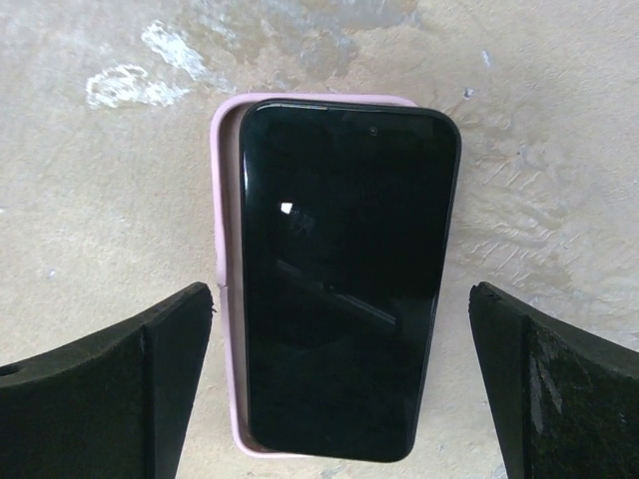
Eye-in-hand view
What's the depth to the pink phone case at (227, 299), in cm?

Along the camera's viewing axis, the pink phone case at (227, 299) is 16.9 cm out.

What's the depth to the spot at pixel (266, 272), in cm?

Along the camera's viewing axis, the spot at pixel (266, 272) is 15.1 cm out.

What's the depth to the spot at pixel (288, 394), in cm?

Along the camera's viewing axis, the spot at pixel (288, 394) is 17.1 cm out.

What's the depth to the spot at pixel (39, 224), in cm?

Along the camera's viewing axis, the spot at pixel (39, 224) is 16.4 cm out.

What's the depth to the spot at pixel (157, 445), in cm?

Along the camera's viewing axis, the spot at pixel (157, 445) is 10.6 cm out.

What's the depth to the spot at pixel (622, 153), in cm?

Along the camera's viewing axis, the spot at pixel (622, 153) is 16.5 cm out.

